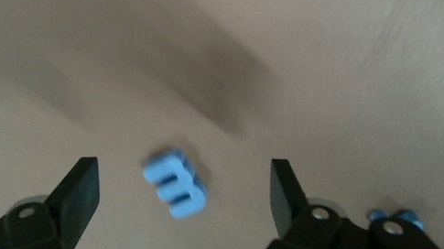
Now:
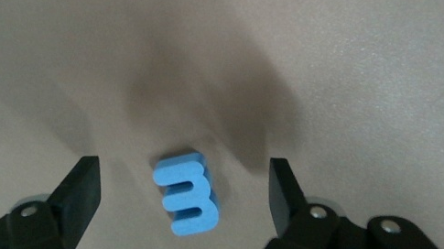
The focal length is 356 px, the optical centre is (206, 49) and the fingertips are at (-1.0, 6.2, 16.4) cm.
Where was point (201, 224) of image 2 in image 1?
[192, 206]
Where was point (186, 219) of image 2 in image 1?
[178, 204]
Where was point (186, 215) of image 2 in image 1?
[178, 201]
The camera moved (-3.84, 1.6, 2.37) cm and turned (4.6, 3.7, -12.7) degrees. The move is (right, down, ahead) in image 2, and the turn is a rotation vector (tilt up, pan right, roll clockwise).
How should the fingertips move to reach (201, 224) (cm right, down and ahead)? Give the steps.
In image 1: (192, 206)
Lens distortion: small
With the camera's turn undone = (192, 206) rotated by (-4.6, -3.7, 12.7) degrees = (129, 233)
Parallax in x = 129 − 201 = -72 px
Pixels from centre = 129 − 206 = -77 px
Depth = (focal length × move right − pixels from centre × move ahead) ÷ parallax = (356 × (-3.84) − (-77) × 2.37) ÷ (-72) = (-1367.04 − (-182.49)) ÷ (-72) = -1184.55 ÷ (-72) = 16.5 cm
Right of the camera = (x − centre x) × depth ÷ focal length = (201 − 206) × 16.5 ÷ 356 = -0.2 cm
Down from the camera = (y − centre y) × depth ÷ focal length = (224 − 49) × 16.5 ÷ 356 = 8.1 cm
From the fingertips = (right, down, depth) − fingertips = (-0.2, 8.1, 16.5) − (-1.0, 6.2, 16.4) = (0.8, 1.9, 0.1) cm
Between the fingers? no
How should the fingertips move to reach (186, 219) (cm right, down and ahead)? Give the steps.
In image 1: (178, 204)
Lens distortion: small
With the camera's turn undone = (178, 204) rotated by (-4.6, -3.7, 12.7) degrees = (115, 228)
Parallax in x = 115 − 186 = -71 px
Pixels from centre = 115 − 206 = -91 px
Depth = (focal length × move right − pixels from centre × move ahead) ÷ parallax = (356 × (-3.84) − (-91) × 2.37) ÷ (-71) = (-1367.04 − (-215.67)) ÷ (-71) = -1151.37 ÷ (-71) = 16.2 cm
Right of the camera = (x − centre x) × depth ÷ focal length = (186 − 206) × 16.2 ÷ 356 = -0.9 cm
Down from the camera = (y − centre y) × depth ÷ focal length = (219 − 49) × 16.2 ÷ 356 = 7.7 cm
From the fingertips = (right, down, depth) − fingertips = (-0.9, 7.7, 16.2) − (-1.0, 6.2, 16.4) = (0.1, 1.5, -0.2) cm
Between the fingers? maybe
